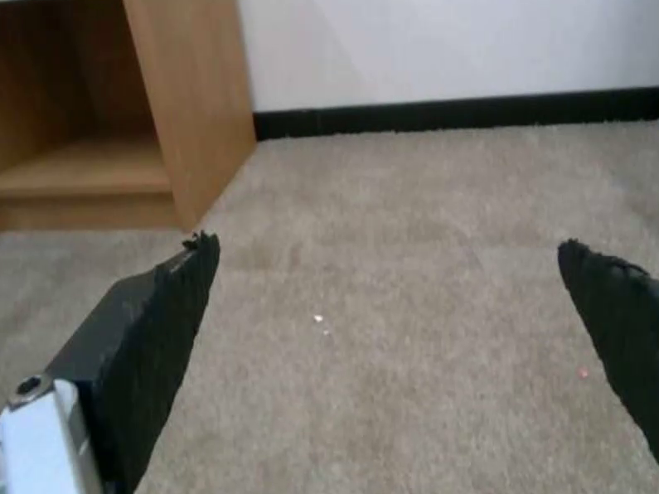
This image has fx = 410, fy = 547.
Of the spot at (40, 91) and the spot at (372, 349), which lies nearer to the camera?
spot at (372, 349)
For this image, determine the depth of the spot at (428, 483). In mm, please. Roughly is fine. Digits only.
324
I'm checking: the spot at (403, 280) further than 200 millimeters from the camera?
Yep
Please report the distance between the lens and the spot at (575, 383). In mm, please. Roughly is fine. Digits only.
370
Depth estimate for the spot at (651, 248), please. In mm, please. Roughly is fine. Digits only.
495
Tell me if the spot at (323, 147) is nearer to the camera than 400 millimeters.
Nope
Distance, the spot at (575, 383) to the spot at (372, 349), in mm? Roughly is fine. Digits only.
199
